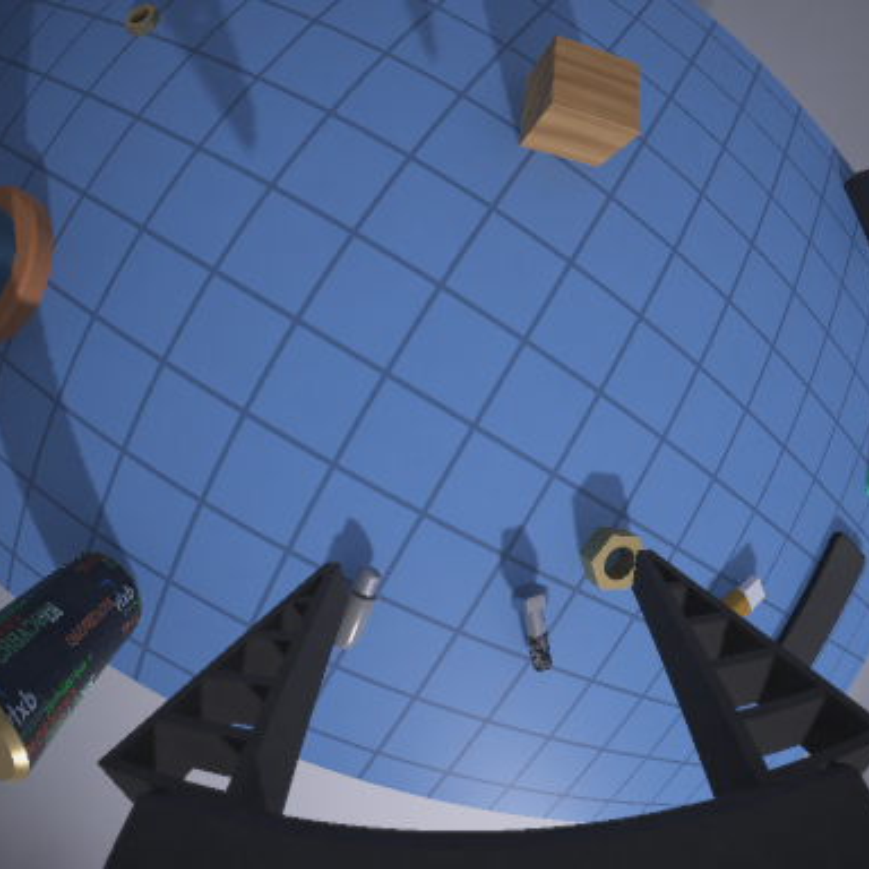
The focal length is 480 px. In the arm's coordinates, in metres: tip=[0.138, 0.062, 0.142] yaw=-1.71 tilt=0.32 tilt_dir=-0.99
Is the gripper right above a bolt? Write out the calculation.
Bolt: at (535, 623)
Spot straight below the gripper: (437, 500)
Error right in the image ≈ 0.046 m
Error up in the image ≈ -0.072 m
Image right, in the arm's axes = (cos(yaw), sin(yaw)) = (cos(-1.71), sin(-1.71)) = (-0.139, -0.990)
Image up, in the arm's axes = (-sin(yaw), cos(yaw)) = (0.990, -0.139)
Move = error right * image right + error up * image up = 0.046 * (-0.139, -0.990) + (-0.072) * (0.990, -0.139) = (-0.078, -0.036) m
New position = tip + move = (0.138, 0.062) + (-0.078, -0.036) = (0.060, 0.026) m
Length of the move = sqrt((-0.078)^2 + (-0.036)^2) = 0.086 m
Lined up (within 0.02 m)? 0.086 >= 0.02, so no
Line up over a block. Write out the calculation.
Block: at (580, 102)
Spot straight below the gripper: (437, 500)
Error right in the image ≈ 0.068 m
Error up in the image ≈ 0.193 m
Image right, in the arm's axes = (cos(yaw), sin(yaw)) = (cos(-1.71), sin(-1.71)) = (-0.139, -0.990)
Image up, in the arm's axes = (-sin(yaw), cos(yaw)) = (0.990, -0.139)
Move = error right * image right + error up * image up = 0.068 * (-0.139, -0.990) + 0.193 * (0.990, -0.139) = (0.182, -0.094) m
New position = tip + move = (0.138, 0.062) + (0.182, -0.094) = (0.320, -0.032) m
Length of the move = sqrt(0.182^2 + (-0.094)^2) = 0.205 m
Already lined up (within 0.02 m)? 0.205 >= 0.02, so no
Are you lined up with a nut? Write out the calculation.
Nut: at (621, 566)
Spot straight below the gripper: (437, 500)
Error right in the image ≈ 0.103 m
Error up in the image ≈ -0.051 m
Image right, in the arm's axes = (cos(yaw), sin(yaw)) = (cos(-1.71), sin(-1.71)) = (-0.139, -0.990)
Image up, in the arm's axes = (-sin(yaw), cos(yaw)) = (0.990, -0.139)
Move = error right * image right + error up * image up = 0.103 * (-0.139, -0.990) + (-0.051) * (0.990, -0.139) = (-0.065, -0.095) m
New position = tip + move = (0.138, 0.062) + (-0.065, -0.095) = (0.073, -0.033) m
Length of the move = sqrt((-0.065)^2 + (-0.095)^2) = 0.115 m
Lined up (within 0.02 m)? 0.115 >= 0.02, so no
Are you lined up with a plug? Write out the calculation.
Plug: at (358, 607)
Spot straight below the gripper: (437, 500)
Error right in the image ≈ -0.046 m
Error up in the image ≈ -0.048 m
Image right, in the arm's axes = (cos(yaw), sin(yaw)) = (cos(-1.71), sin(-1.71)) = (-0.139, -0.990)
Image up, in the arm's axes = (-sin(yaw), cos(yaw)) = (0.990, -0.139)
Move = error right * image right + error up * image up = -0.046 * (-0.139, -0.990) + (-0.048) * (0.990, -0.139) = (-0.041, 0.052) m
New position = tip + move = (0.138, 0.062) + (-0.041, 0.052) = (0.097, 0.114) m
Length of the move = sqrt((-0.041)^2 + 0.052^2) = 0.066 m
Lined up (within 0.02 m)? 0.066 >= 0.02, so no
